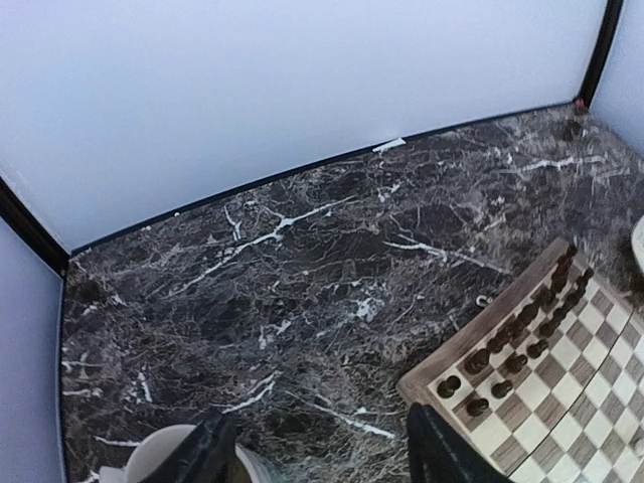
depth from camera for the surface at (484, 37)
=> 0.461 m
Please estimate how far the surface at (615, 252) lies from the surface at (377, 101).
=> 0.435 m
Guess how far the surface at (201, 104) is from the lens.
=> 0.416 m
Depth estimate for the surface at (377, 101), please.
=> 0.504 m
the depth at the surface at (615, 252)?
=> 0.370 m
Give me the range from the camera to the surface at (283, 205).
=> 0.483 m
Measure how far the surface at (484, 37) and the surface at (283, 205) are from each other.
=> 0.441 m
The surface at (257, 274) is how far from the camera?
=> 0.418 m
